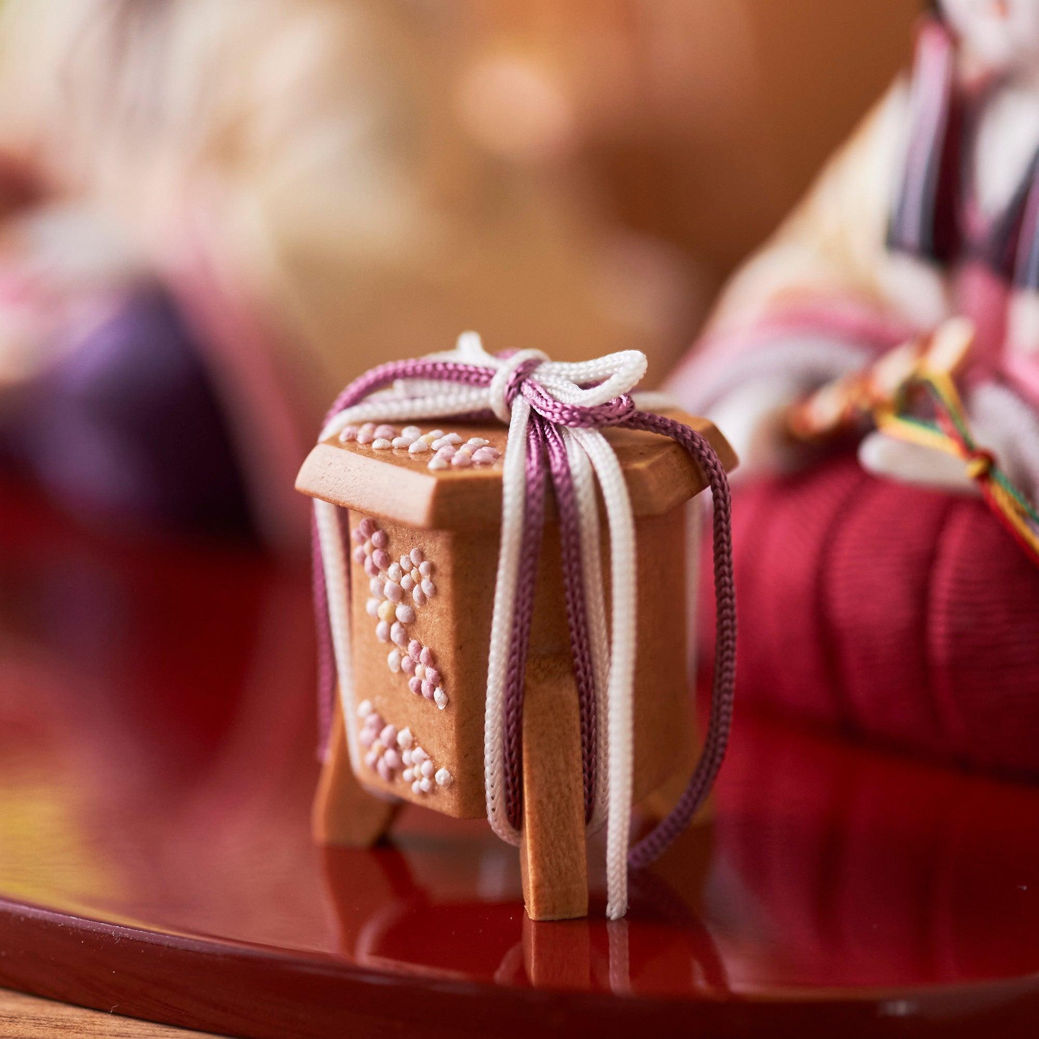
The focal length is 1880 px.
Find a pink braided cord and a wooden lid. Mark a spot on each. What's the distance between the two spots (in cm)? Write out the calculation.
Pink braided cord: at (571, 580), depth ≈ 16.9 cm
Wooden lid: at (483, 483), depth ≈ 16.6 cm
Difference across the image ≈ 1.2 cm
Depth difference = 16.9 − 16.6 = 0.3 cm
Straight-line distance = √(difference across the image² + depth difference²) = √(1.2² + 0.3²) = 1.2 cm
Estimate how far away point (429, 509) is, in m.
0.165
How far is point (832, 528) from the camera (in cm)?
21.8
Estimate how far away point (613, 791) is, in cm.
17.2
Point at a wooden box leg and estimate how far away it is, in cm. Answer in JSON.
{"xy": [553, 793], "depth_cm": 17.1}
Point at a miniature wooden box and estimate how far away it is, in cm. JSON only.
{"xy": [450, 643], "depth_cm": 17.2}
